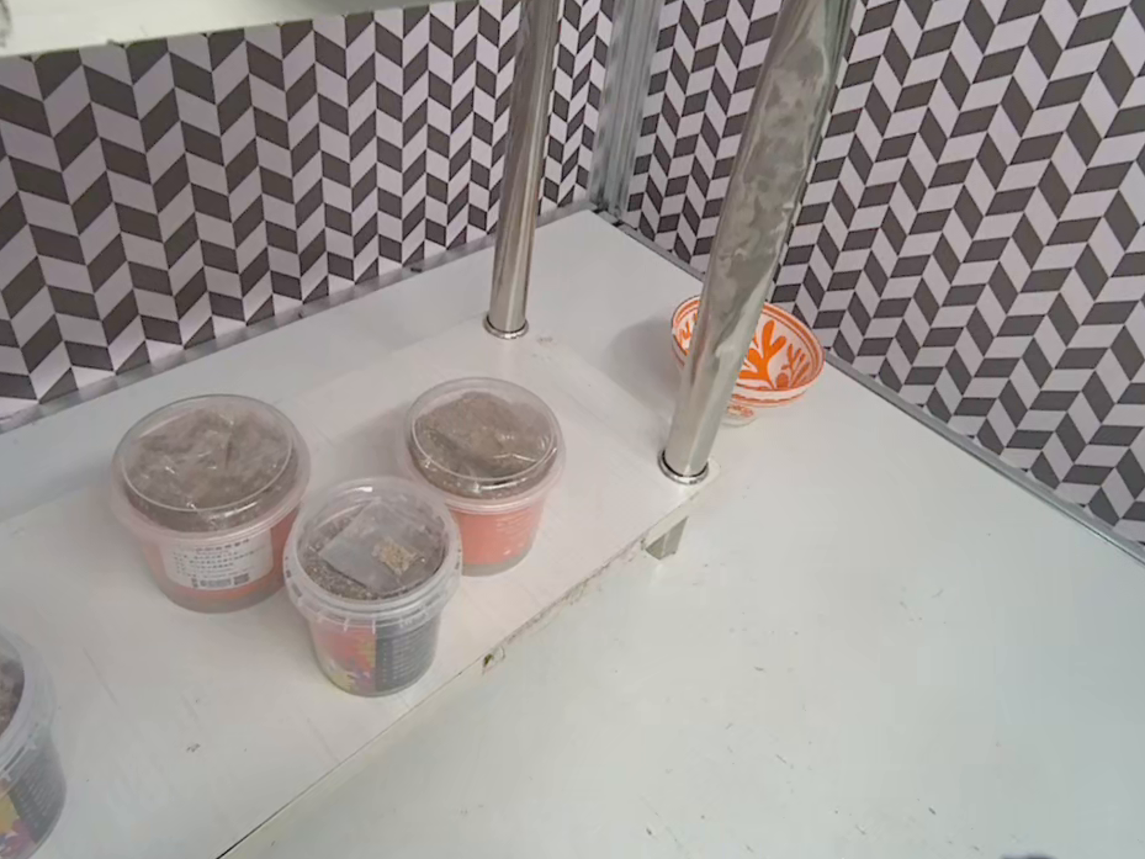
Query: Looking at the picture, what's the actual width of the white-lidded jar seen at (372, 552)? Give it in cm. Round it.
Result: 6 cm.
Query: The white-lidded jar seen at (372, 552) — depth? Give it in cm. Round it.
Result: 33 cm.
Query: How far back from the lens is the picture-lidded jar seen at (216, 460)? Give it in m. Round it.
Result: 0.35 m.
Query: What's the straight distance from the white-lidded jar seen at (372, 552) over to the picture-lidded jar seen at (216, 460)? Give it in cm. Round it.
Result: 8 cm.
